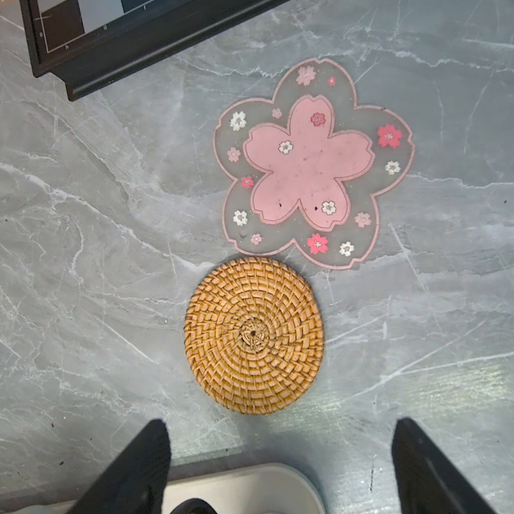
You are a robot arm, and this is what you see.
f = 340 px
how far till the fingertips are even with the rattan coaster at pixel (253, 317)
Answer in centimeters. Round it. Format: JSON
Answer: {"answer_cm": 14}
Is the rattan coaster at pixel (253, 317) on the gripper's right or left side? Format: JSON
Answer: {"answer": "left"}
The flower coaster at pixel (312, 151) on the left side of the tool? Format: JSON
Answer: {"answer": false}
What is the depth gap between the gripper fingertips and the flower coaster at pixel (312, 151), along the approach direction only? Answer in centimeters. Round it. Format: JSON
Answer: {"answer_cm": 20}
